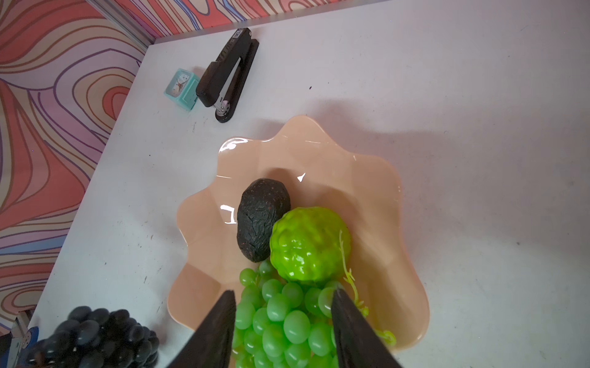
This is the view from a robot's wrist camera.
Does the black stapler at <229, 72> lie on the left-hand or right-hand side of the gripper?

left

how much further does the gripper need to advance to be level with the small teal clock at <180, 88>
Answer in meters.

0.369

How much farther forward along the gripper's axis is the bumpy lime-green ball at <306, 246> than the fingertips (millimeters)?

63

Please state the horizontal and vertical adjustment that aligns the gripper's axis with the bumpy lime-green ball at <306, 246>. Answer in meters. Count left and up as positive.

(-0.019, -0.028)

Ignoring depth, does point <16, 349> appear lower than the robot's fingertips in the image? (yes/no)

Yes.

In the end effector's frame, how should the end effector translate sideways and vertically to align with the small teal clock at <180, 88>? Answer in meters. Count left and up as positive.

(0.192, 0.061)

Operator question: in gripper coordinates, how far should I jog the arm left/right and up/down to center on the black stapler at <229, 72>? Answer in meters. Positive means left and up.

(0.084, 0.086)

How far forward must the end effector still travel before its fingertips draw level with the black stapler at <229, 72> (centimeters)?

31.7

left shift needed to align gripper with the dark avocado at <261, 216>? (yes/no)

Yes.

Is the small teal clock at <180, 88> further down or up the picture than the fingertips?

Up.

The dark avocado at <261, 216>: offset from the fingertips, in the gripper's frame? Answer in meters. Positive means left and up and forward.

(0.020, -0.034, 0.109)

